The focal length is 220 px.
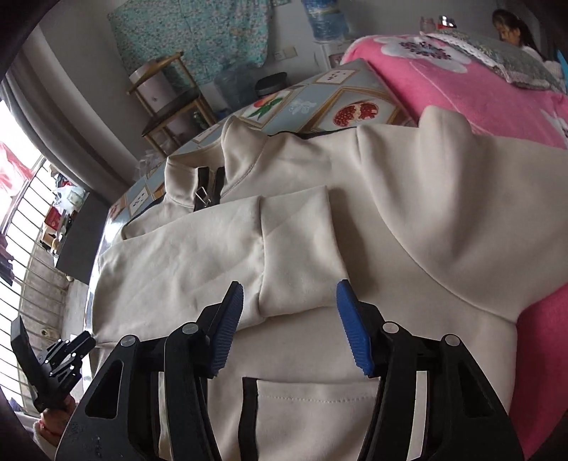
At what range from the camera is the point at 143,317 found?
221mm

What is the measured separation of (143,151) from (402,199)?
1.65 metres

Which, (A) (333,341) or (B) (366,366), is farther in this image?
(A) (333,341)

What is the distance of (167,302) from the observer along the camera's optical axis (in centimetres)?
22.1

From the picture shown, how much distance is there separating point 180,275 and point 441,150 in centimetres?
29.6

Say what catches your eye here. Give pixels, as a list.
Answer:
- pink blanket [479, 88]

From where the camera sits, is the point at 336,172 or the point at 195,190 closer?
the point at 336,172

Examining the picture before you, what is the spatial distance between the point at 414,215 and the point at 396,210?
0.053 feet

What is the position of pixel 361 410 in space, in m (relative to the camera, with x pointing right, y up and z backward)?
(0.049, -0.124, -0.106)

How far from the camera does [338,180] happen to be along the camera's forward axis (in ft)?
0.67

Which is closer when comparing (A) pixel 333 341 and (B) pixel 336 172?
(A) pixel 333 341

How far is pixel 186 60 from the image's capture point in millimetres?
1064

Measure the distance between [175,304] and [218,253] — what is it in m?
0.08

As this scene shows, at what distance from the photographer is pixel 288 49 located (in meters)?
1.15

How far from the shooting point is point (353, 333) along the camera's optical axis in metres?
0.08

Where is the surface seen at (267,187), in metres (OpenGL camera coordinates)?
(-0.026, 0.050, -0.240)

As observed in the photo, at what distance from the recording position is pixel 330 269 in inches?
6.62

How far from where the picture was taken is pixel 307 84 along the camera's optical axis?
1.119ft
